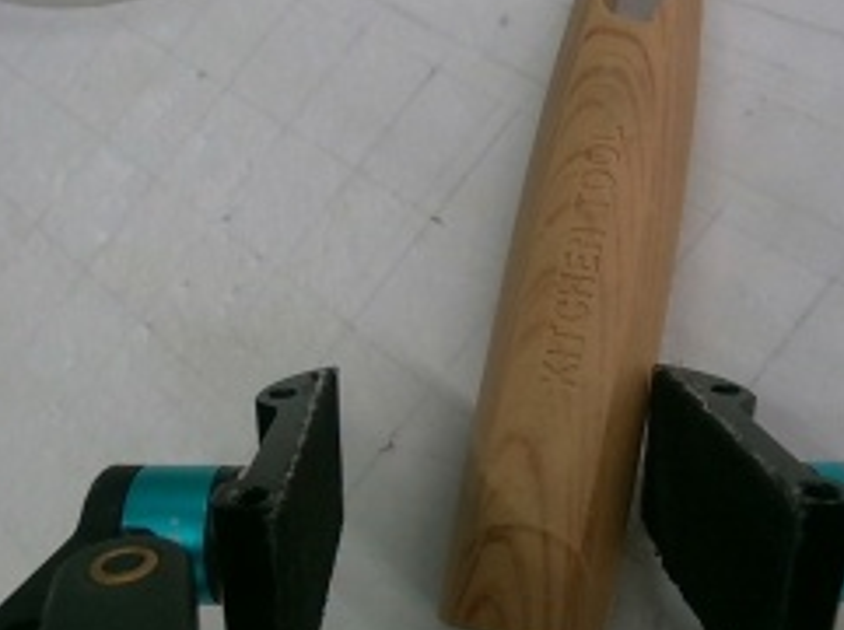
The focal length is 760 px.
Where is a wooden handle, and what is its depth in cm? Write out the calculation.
Position in the image: (579, 320)
Opposite edges: (502, 293), (660, 322)
Span in the image = √((660 − 502)² + (322 − 293)²) = 161 px
Physical span ≈ 2.3 cm
Distance from the camera = focal length × physical span ÷ span in the image = 760 × 2.3 ÷ 161 = 10.9 cm
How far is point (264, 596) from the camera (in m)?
0.069
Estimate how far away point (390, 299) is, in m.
0.131
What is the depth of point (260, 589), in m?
0.069
